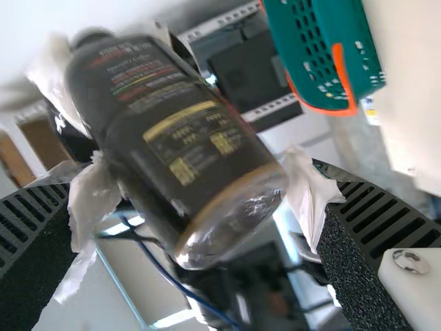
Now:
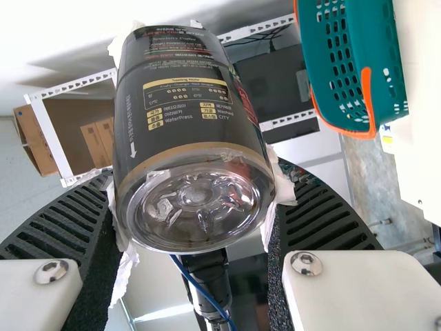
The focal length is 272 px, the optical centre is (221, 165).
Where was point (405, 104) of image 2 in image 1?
[381, 75]
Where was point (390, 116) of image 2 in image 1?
[368, 90]
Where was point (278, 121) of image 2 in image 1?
[261, 109]
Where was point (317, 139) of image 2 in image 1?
[303, 122]
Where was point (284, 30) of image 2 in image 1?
[253, 17]
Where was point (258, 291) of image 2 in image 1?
[270, 280]
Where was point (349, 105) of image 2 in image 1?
[327, 83]
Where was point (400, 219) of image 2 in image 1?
[396, 188]
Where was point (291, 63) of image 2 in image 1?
[264, 50]
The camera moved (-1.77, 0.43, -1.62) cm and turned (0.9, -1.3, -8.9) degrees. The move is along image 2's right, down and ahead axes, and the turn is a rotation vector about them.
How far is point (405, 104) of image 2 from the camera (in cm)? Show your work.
Match in image 1: (381, 75)
Lens distortion: small
Corrected for the turn = (381, 75) rotated by (-0.9, 1.3, 8.9) degrees = (401, 105)
Shift in x = 401 - 405 = -4 px, too small to triangulate
Estimated depth ≈ 46.3 cm
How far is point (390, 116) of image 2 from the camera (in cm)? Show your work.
Match in image 1: (368, 90)
Lens distortion: small
Corrected for the turn = (368, 90) rotated by (-0.9, 1.3, 8.9) degrees = (385, 118)
Shift in x = 385 - 390 = -5 px, too small to triangulate
Estimated depth ≈ 48.0 cm
